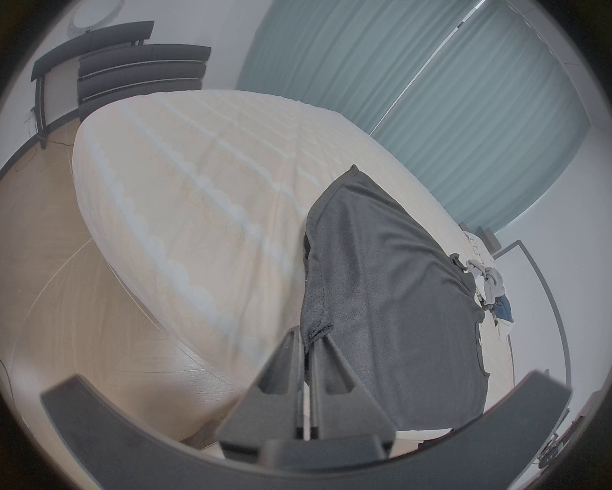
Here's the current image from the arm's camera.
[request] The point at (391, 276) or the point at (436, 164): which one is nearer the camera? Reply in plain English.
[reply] When the point at (391, 276) and the point at (436, 164) are compared by distance to the camera, the closer is the point at (391, 276).
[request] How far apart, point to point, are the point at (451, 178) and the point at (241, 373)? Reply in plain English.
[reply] The point at (451, 178) and the point at (241, 373) are 74.3 inches apart.
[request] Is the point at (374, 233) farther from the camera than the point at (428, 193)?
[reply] no
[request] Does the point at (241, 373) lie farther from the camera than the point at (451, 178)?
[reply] no
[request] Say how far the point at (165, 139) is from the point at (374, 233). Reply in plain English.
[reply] The Euclidean distance from the point at (165, 139) to the point at (374, 233) measures 13.0 inches.
